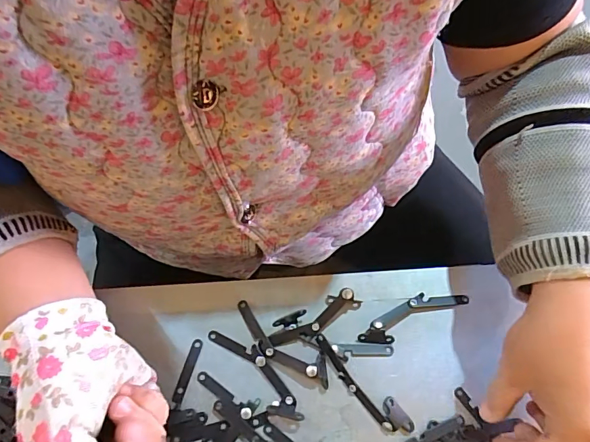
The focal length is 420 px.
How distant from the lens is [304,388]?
0.333m

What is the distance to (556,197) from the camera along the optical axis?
0.284 meters

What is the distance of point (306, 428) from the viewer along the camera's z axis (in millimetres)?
325

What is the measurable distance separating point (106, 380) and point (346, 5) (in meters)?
0.251

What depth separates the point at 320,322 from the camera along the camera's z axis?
1.123ft

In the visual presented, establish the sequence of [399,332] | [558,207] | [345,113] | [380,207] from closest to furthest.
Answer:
[345,113]
[558,207]
[399,332]
[380,207]

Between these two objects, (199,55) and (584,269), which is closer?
(199,55)

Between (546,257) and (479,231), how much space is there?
0.263 meters

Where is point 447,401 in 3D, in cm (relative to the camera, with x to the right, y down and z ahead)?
(12.0, 14.2, 33.1)

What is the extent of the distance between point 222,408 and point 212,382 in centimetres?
2.1

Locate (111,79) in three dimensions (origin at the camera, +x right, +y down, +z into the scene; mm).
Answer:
(-94, -73, 216)

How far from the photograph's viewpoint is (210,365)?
0.342 metres

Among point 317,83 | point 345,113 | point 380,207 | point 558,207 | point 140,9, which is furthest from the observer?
point 380,207

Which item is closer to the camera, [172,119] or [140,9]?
[140,9]

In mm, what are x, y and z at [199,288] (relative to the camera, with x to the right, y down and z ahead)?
(-82, 59, 363)

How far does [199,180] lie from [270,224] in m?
0.076

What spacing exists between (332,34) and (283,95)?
4.1cm

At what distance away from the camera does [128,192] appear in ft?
0.923

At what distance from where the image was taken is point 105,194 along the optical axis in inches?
11.09

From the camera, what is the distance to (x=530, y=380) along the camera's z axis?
26.8 cm

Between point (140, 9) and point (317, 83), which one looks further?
point (317, 83)

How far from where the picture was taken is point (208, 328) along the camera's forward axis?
1.154 ft
